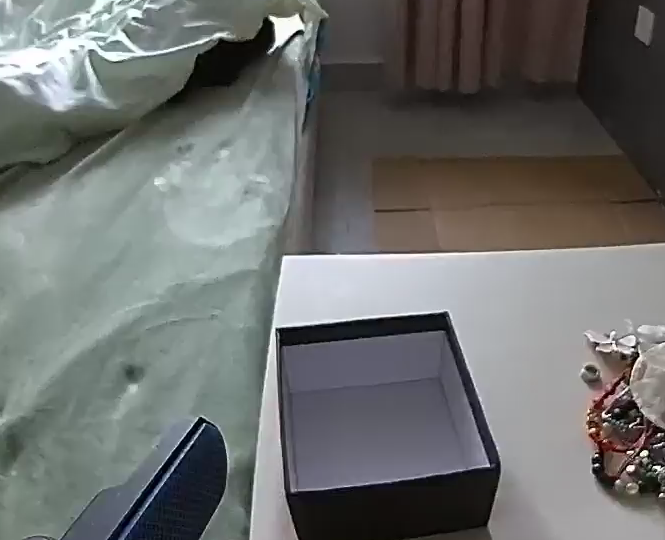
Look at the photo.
(1) For the spot at <595, 358> and the spot at <303, 28>, which is farther from the camera? Reply in plain English.
Solution: The spot at <303, 28> is farther.
(2) Can you tell how far the spot at <350, 121> is from the camera? Reply in plain English.
Solution: Looks like 170.8 centimeters.
(3) What's the front-to-back distance from the spot at <557, 306> to the spot at <281, 224>, relative to the camera? Reply in plain English.
Solution: The spot at <281, 224> is 15.9 centimeters farther back.
(4) From the camera, how far is the spot at <237, 459>? Reply in plain English.
Solution: Its depth is about 36.1 centimeters.
(5) What's the camera's distance to the spot at <135, 407>? Reply in plain English.
Solution: Close to 39.1 centimeters.
